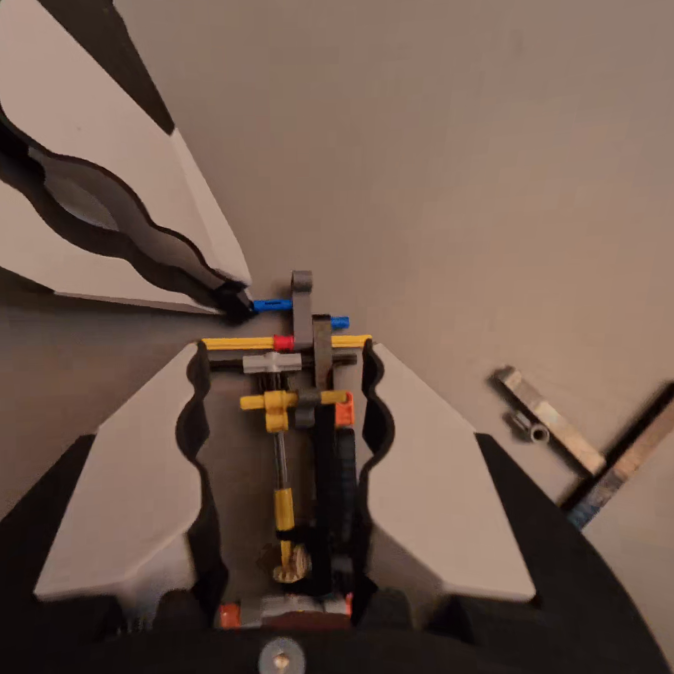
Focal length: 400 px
Depth comparison of point (551,505) and the long black beam located at (634,449): the farther is the long black beam located at (634,449).
From the viewpoint of this photo, the grey beam located at (551,418) is 17.4 centimetres away.
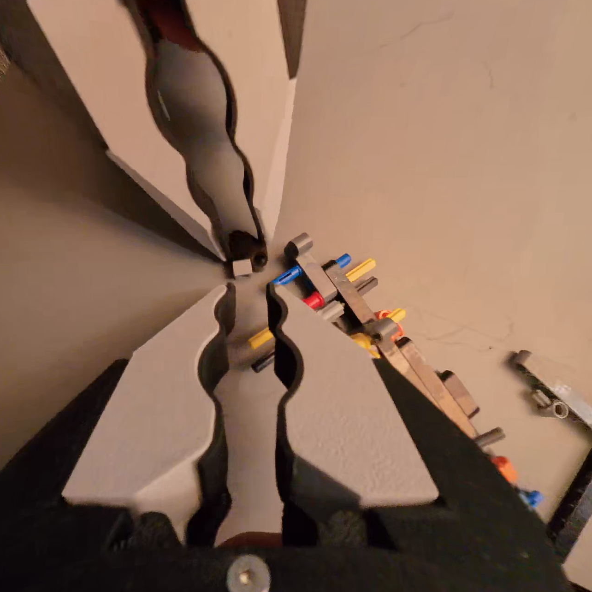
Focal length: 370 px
Depth comparison of point (250,63) and point (43,236): the farther is point (43,236).
From the viewpoint of this photo, point (355,93) is 20.6 centimetres away.
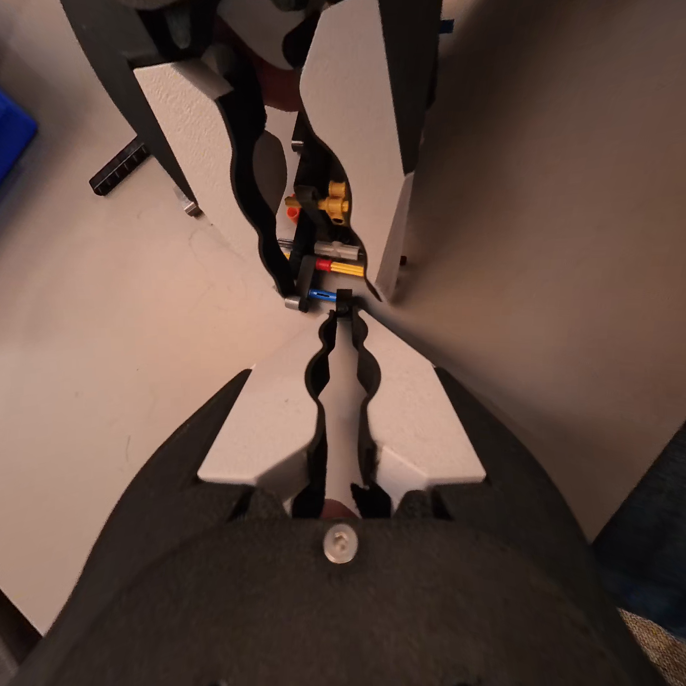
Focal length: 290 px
Depth comparison of the assembly located at (327,237) and the blue bin located at (15,137): the farther is the blue bin.
From the viewpoint of this photo, the long black beam located at (119,170) is 18.5 centimetres away.
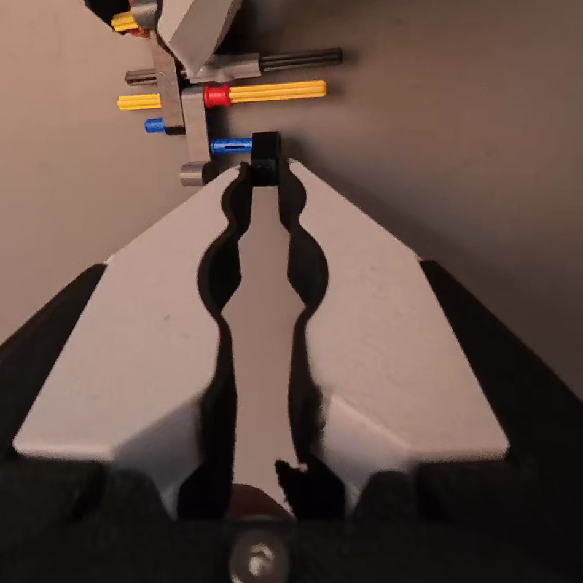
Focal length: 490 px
Depth comparison of point (556,486) and the blue pin located at (230,145): the farther is the blue pin located at (230,145).
From the viewpoint of this photo, point (266,279) is 18.6 centimetres away.
